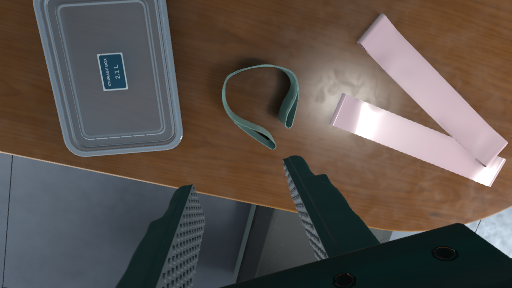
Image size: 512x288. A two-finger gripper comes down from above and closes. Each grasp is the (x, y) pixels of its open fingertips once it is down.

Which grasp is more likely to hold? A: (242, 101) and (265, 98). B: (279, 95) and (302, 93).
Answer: B

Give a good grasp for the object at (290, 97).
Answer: [[277, 96], [303, 92]]

